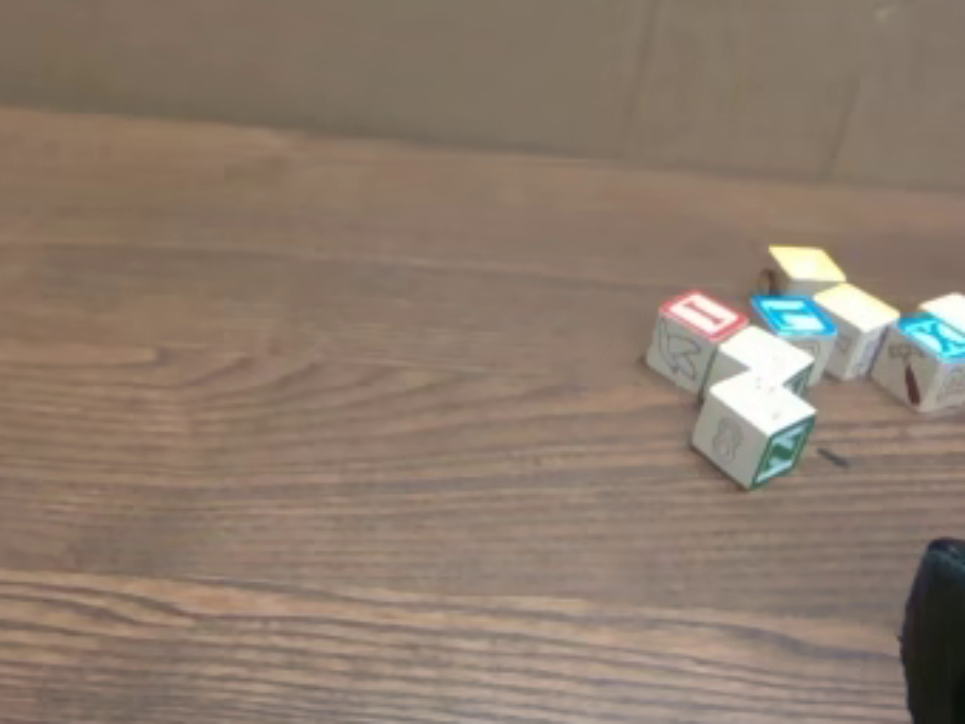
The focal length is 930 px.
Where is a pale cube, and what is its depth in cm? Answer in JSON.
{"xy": [932, 359], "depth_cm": 40.5}
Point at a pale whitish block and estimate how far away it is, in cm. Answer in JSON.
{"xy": [756, 421], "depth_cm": 34.9}
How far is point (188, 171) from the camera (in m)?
0.553
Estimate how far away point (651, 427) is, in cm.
38.6
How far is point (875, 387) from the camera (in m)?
0.426
